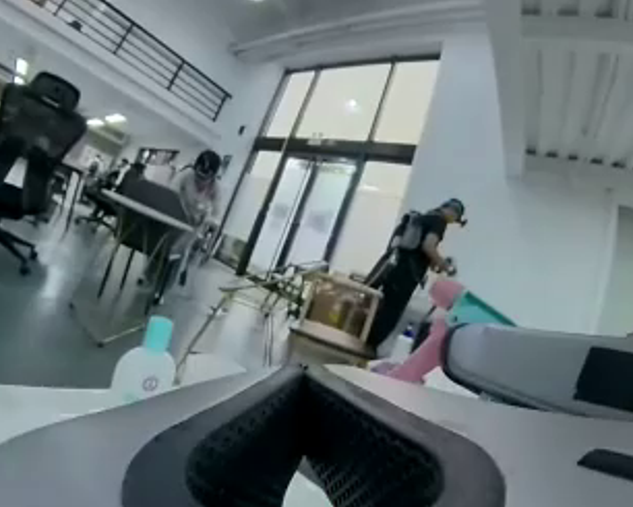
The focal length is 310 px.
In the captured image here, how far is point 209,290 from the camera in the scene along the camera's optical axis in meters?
3.241

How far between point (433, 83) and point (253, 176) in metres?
3.488

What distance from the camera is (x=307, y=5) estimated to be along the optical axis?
483.9 centimetres

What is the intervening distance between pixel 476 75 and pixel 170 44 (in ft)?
17.334

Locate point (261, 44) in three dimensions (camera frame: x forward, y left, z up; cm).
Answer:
(521.5, 103.9, 405.9)

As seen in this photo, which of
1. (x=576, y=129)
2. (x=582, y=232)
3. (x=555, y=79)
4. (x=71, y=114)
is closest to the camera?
(x=71, y=114)

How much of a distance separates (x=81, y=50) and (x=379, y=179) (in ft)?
16.697

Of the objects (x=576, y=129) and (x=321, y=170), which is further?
(x=321, y=170)

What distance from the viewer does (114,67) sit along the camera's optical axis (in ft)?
12.960

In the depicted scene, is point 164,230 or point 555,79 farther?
point 555,79

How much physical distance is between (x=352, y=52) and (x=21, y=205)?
5.298 meters

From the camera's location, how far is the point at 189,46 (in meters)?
4.994

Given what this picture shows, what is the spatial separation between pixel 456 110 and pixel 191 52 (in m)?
4.995

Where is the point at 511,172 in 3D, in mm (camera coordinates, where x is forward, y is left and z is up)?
(3036, -2127, 819)

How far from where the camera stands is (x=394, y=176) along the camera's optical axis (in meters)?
4.153

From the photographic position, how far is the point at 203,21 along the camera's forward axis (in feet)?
16.471

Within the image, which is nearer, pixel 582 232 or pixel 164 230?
pixel 164 230

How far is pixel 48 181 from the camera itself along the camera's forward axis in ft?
4.626

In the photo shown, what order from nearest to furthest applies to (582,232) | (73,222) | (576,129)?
(576,129) → (582,232) → (73,222)

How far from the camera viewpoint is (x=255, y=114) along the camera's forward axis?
5664 mm

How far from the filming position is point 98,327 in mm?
1336

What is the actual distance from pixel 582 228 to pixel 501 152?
1190 mm

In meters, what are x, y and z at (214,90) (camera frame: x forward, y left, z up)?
(5.632, 2.084, 3.318)
